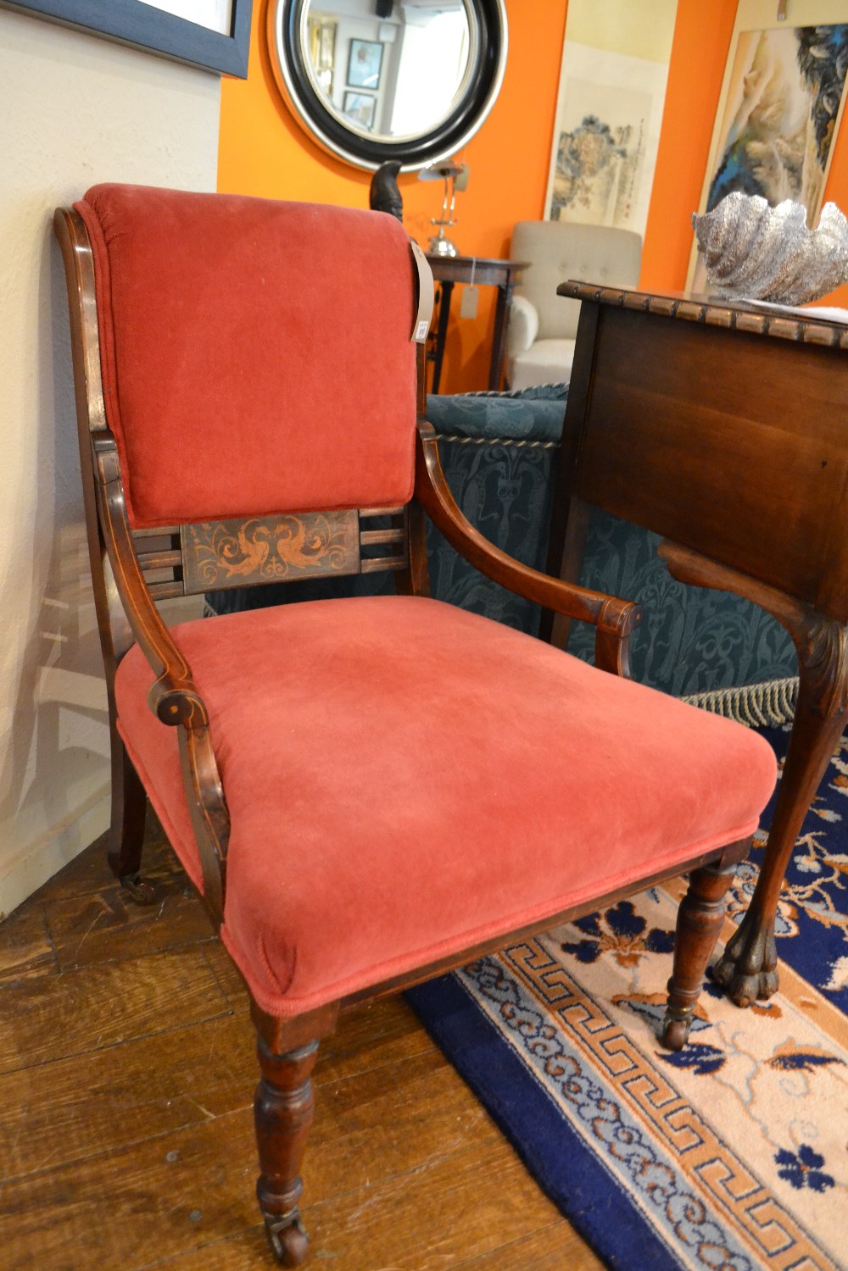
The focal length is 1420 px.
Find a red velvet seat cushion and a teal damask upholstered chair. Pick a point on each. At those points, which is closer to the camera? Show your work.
Red velvet seat cushion: pixel (426, 785), depth ≈ 126.5 cm
Teal damask upholstered chair: pixel (611, 562), depth ≈ 204.8 cm
Depths: 126.5 < 204.8
Answer: red velvet seat cushion
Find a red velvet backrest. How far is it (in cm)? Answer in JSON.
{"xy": [253, 353], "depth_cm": 152.6}
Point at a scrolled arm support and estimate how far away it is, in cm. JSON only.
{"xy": [168, 681], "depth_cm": 124.9}
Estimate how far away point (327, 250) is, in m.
1.564
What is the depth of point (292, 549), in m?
1.636
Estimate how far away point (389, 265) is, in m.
1.610
